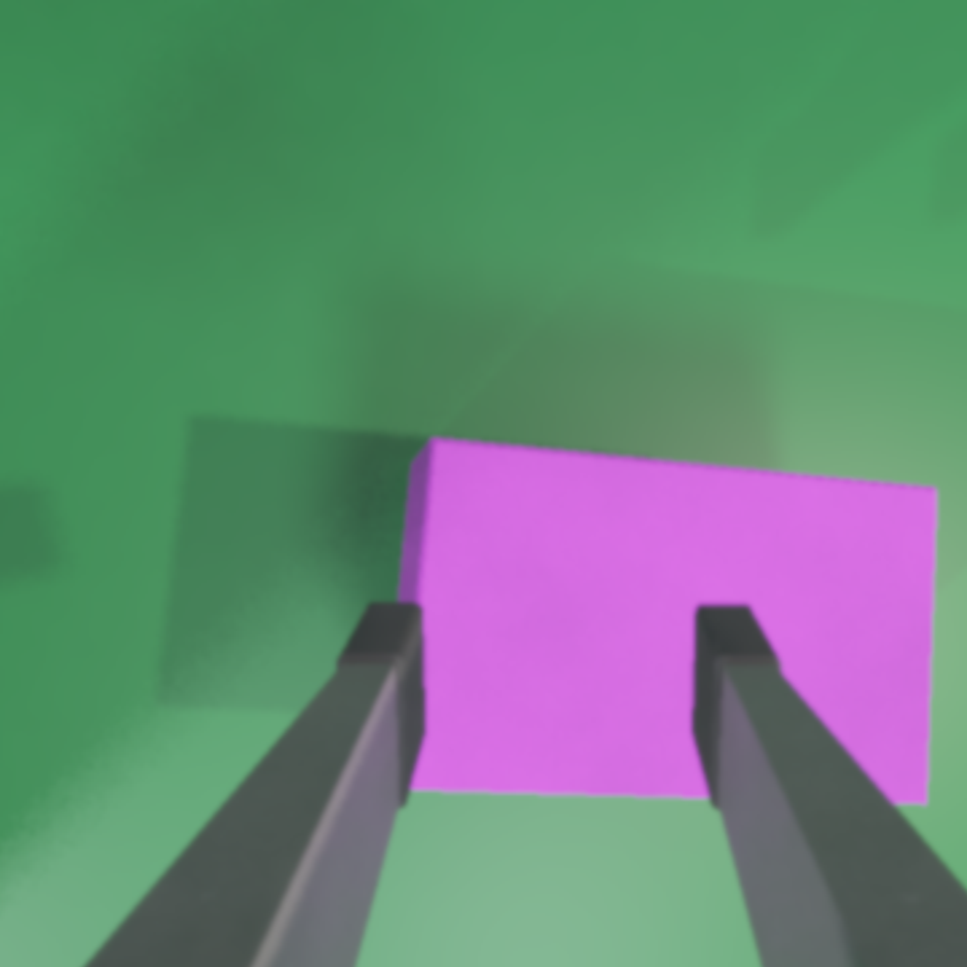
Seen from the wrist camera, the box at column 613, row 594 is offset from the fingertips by 1.0 cm to the right.
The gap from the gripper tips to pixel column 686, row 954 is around 18.0 cm.
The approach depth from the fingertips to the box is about 6.8 cm.
